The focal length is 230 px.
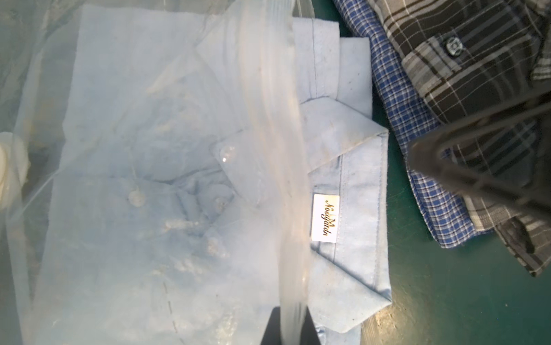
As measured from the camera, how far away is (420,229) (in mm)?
181

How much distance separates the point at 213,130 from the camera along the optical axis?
167mm

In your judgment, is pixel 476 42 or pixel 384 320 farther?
pixel 384 320

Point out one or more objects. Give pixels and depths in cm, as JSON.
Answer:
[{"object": "pale blue shirt", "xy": [351, 205], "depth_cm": 16.7}]

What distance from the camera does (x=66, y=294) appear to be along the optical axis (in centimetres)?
16.3

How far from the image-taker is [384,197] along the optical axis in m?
0.168

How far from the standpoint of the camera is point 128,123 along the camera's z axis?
0.168m

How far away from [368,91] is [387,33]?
3.8 cm

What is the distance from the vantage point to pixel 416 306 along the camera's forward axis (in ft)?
0.587

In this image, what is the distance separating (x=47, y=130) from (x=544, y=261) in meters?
0.358

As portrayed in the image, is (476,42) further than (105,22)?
No

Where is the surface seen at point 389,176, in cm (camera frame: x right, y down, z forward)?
(9.3, 0.3, 18.2)

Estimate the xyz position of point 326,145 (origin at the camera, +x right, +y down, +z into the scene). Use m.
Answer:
(0.037, -0.019, 0.165)

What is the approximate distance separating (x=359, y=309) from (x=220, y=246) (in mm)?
107

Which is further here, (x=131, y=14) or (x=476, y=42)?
(x=131, y=14)

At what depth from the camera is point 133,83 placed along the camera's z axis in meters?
0.169

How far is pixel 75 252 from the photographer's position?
0.165m

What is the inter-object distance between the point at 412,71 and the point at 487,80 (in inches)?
1.88
